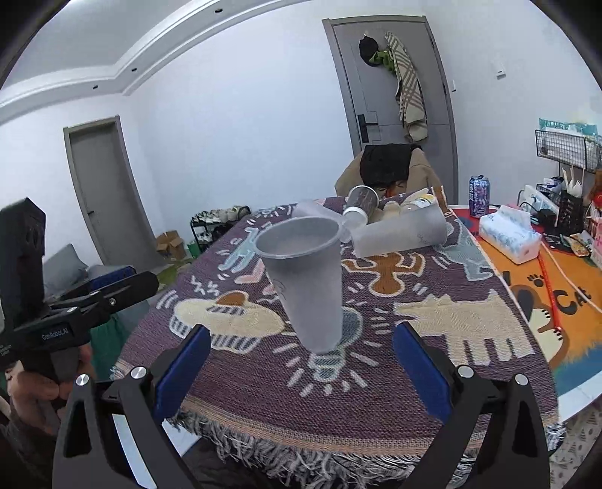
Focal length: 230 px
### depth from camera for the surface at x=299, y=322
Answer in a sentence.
I'd estimate 9.6 inches.

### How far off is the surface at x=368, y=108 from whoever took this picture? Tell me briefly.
58.9 inches from the camera.

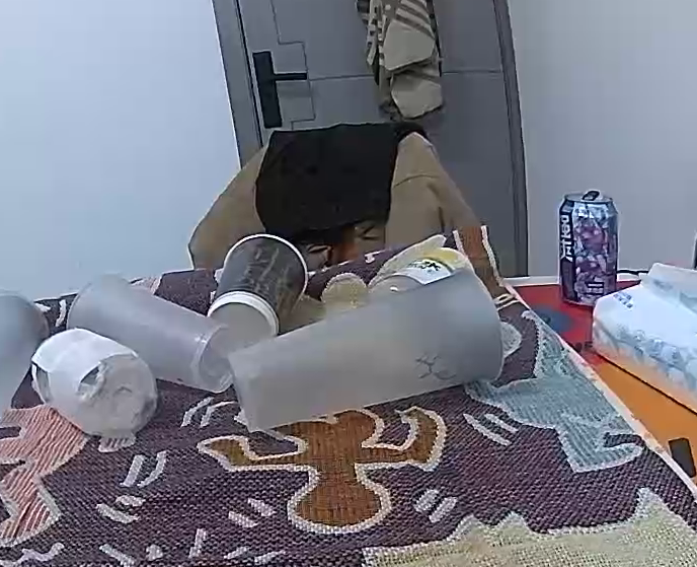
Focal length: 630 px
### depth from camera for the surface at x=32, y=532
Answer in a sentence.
I'd estimate 12.5 inches.

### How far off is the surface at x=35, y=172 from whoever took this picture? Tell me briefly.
70.9 inches from the camera.

